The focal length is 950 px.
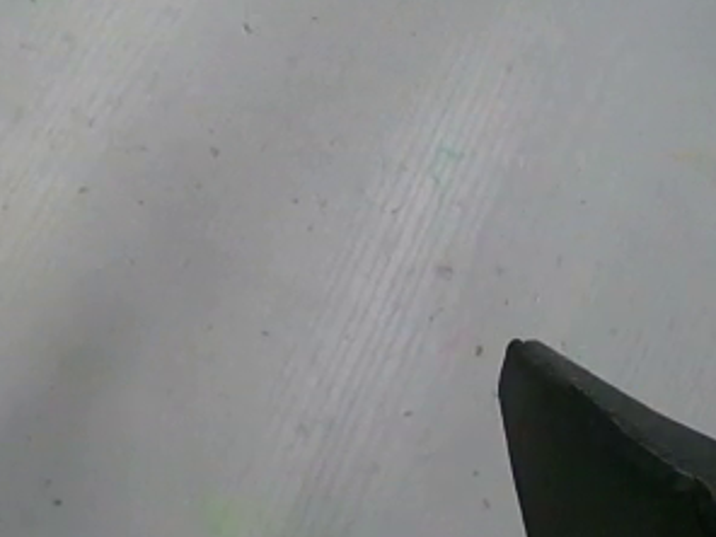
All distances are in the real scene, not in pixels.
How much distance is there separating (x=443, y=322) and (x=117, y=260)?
111 millimetres

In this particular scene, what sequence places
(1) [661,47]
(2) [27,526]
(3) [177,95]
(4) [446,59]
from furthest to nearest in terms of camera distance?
(1) [661,47] → (4) [446,59] → (3) [177,95] → (2) [27,526]

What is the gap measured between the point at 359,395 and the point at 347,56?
114 millimetres

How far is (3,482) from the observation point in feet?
0.906

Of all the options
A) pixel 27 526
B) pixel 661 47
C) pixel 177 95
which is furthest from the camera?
pixel 661 47

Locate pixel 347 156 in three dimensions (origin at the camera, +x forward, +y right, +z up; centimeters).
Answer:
(31.9, -0.4, 3.8)

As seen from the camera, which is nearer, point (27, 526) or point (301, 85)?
point (27, 526)

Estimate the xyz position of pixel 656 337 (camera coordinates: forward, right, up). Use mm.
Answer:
(350, 106, -24)

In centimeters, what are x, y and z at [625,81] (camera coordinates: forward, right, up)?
(35.5, 9.9, 7.0)

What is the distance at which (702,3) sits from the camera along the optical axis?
0.370 metres

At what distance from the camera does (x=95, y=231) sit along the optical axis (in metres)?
0.290

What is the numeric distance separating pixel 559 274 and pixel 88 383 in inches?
6.52

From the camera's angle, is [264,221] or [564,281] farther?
[564,281]

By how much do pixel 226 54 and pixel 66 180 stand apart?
6.7 centimetres

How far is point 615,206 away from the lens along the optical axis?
34.9 centimetres

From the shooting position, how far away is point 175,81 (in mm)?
302

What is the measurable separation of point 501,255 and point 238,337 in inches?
3.82

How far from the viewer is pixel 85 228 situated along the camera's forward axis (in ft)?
0.950

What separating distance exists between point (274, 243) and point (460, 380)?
0.257ft

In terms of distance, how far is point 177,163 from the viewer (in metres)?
0.300

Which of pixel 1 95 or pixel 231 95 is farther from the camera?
pixel 231 95

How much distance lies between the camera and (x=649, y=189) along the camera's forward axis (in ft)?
1.163

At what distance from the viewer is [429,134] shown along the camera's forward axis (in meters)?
0.329
